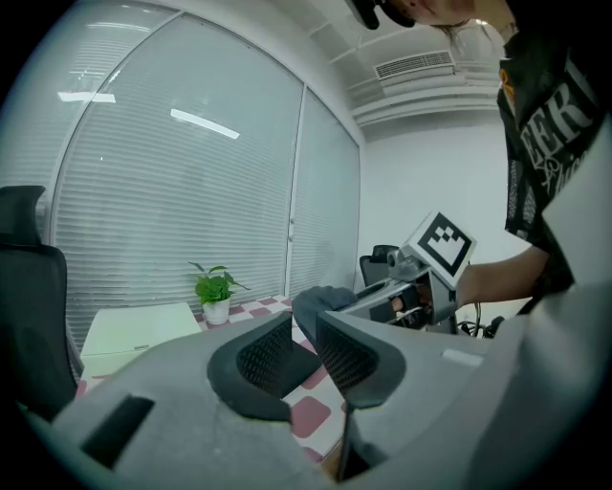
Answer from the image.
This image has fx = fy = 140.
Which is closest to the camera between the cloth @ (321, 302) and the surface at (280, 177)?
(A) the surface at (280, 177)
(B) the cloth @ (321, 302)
B

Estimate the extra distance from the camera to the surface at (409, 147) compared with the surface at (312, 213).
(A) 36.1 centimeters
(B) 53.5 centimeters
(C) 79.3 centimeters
A

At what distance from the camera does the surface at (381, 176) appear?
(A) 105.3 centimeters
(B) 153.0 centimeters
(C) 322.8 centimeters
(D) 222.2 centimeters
B

